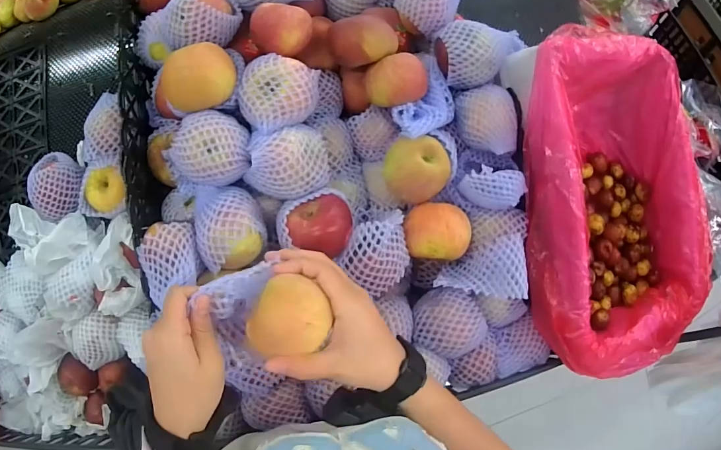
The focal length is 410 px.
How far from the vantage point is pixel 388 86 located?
0.421 meters

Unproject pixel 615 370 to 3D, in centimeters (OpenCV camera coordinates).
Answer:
(35.3, 19.4, 44.8)

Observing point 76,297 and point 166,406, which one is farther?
point 76,297

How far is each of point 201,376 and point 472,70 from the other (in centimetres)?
41.6

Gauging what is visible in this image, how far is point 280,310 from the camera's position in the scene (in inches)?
11.39

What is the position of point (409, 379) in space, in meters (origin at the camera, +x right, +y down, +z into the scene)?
(0.042, 0.126, 0.315)

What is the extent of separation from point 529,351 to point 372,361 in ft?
0.882

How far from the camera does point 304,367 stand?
0.289 meters

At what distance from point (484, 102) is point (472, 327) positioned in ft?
0.841

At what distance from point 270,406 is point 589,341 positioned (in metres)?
0.381

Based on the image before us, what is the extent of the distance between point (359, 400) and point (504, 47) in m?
0.427

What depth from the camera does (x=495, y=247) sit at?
0.434m

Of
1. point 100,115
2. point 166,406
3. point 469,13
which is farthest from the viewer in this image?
point 469,13

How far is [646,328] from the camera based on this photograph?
0.446 m

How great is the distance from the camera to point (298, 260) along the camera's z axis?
324 millimetres

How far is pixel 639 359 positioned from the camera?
1.501ft

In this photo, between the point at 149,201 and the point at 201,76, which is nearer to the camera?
the point at 201,76

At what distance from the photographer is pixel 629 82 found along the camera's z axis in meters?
0.484

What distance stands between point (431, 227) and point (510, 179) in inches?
4.12

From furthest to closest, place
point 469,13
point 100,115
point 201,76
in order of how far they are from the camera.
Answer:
point 469,13 > point 100,115 > point 201,76

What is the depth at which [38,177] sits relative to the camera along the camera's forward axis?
390 mm

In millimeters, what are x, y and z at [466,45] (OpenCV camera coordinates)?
(124, -203, 420)
